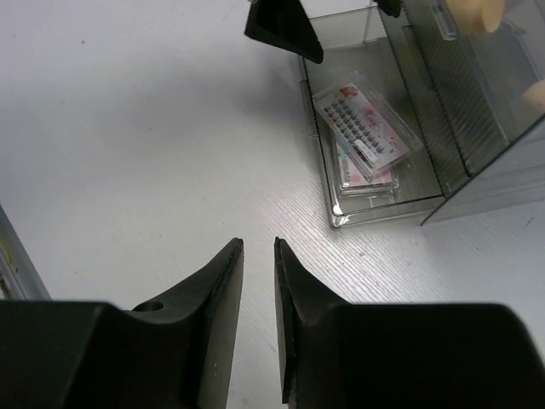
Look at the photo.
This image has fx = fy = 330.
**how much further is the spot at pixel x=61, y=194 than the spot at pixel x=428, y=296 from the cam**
approximately 3.3 inches

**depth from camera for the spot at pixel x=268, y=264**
approximately 13.7 inches

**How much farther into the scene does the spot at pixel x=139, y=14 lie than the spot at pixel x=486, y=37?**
approximately 10.4 inches

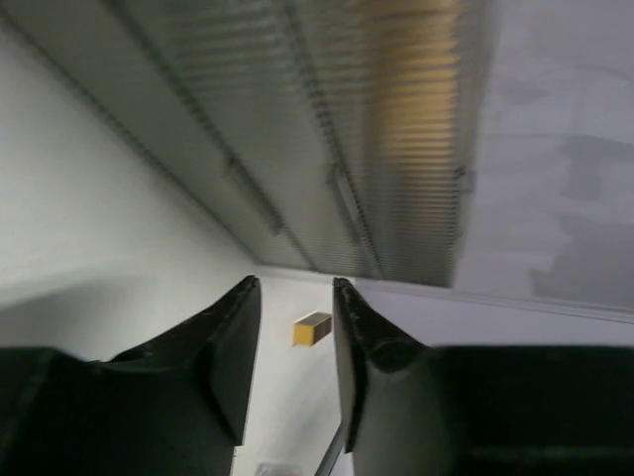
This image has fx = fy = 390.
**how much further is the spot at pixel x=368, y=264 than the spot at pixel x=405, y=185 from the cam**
approximately 4.0 inches

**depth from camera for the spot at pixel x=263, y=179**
approximately 7.6 inches

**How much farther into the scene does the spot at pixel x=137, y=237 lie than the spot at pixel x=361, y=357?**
approximately 5.2 inches

